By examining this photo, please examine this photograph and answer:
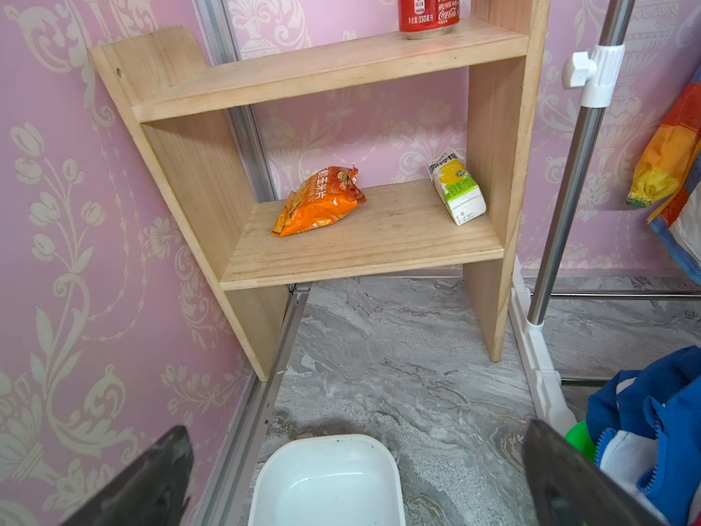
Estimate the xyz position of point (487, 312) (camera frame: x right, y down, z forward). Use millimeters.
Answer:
(215, 71, 528)

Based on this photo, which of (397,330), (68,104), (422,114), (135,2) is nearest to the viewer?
(68,104)

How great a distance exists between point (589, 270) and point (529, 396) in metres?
0.32

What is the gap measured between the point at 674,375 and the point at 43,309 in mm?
595

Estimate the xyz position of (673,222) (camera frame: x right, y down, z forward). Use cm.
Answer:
(51.0, -6.0, 52.1)

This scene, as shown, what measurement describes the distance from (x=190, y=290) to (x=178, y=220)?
0.362 feet

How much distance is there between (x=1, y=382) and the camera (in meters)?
0.26

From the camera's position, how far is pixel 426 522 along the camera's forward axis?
406 mm

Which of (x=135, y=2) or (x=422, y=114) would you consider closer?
(x=135, y=2)

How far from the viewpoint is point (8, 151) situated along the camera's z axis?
262 mm

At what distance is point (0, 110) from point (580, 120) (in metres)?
0.51

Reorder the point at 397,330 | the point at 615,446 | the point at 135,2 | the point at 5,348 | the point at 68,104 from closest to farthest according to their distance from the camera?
the point at 5,348 → the point at 68,104 → the point at 615,446 → the point at 135,2 → the point at 397,330

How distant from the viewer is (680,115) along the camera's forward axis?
0.44 metres

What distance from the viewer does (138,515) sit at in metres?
0.08

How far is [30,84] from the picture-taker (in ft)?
0.90

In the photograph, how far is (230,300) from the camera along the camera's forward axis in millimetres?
488

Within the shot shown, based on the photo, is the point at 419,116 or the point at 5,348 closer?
the point at 5,348

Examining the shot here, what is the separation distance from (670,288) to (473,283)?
0.36 m

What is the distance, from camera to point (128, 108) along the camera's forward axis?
328 millimetres

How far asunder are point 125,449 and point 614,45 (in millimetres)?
611

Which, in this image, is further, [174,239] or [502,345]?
[502,345]

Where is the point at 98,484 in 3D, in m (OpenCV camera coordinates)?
(-0.243, 0.200, 0.344)

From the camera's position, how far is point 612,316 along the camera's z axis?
0.58 metres
